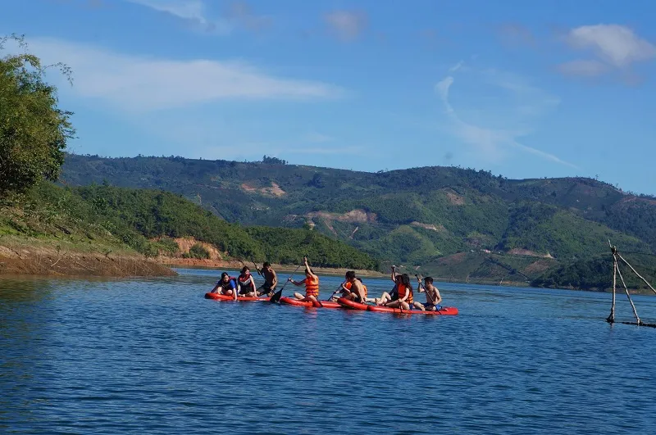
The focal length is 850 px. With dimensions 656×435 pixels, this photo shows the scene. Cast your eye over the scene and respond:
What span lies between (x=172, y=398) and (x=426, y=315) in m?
29.8

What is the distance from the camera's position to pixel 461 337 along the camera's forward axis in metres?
35.3

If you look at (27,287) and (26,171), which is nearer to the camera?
(27,287)

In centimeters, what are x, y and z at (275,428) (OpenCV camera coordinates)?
(-98, 393, 1575)

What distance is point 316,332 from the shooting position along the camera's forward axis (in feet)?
108

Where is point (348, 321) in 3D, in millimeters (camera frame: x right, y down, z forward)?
(925, 4793, 39031)

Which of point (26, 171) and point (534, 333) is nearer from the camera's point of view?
point (534, 333)

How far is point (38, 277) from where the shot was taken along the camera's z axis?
5059cm

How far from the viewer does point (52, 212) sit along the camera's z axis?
60.1 meters

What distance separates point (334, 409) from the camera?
17.8m

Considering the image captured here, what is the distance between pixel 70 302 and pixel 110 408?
21.7 metres

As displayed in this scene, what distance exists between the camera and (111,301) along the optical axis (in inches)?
1586

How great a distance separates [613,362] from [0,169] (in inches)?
1553

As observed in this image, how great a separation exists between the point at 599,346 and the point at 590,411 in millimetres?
17426

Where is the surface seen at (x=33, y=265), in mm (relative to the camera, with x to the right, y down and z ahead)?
(-17979, 2951, 51719)

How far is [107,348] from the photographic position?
78.5 ft

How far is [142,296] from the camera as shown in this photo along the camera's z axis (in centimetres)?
4641

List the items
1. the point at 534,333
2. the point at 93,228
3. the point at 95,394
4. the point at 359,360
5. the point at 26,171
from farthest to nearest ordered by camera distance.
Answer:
the point at 93,228
the point at 26,171
the point at 534,333
the point at 359,360
the point at 95,394

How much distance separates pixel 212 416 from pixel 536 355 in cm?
1708

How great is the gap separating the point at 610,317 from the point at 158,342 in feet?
109

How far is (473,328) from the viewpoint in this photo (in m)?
41.5

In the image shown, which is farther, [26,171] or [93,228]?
[93,228]

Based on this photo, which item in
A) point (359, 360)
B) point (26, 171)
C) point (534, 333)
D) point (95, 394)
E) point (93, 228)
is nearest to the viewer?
point (95, 394)
